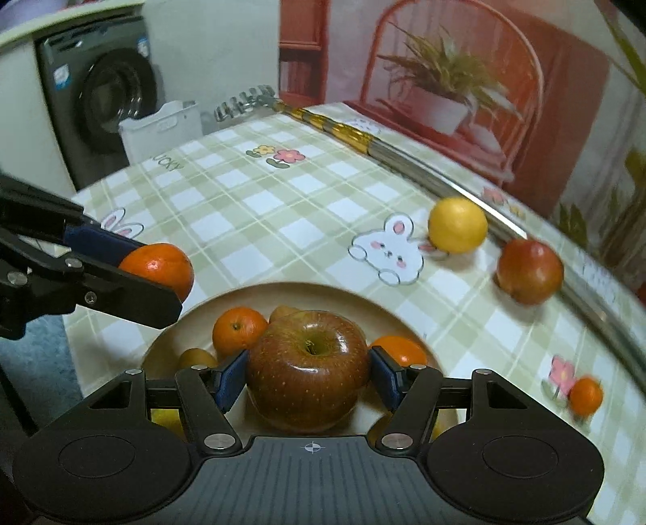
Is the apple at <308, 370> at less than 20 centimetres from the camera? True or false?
true
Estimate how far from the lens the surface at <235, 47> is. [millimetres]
about 983 millimetres
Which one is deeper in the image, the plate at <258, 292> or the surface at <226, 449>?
the plate at <258, 292>
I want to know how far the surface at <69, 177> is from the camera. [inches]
about 33.6 inches
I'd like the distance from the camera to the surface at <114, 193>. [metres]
about 0.328 metres
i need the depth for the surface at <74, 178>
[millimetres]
about 879 millimetres
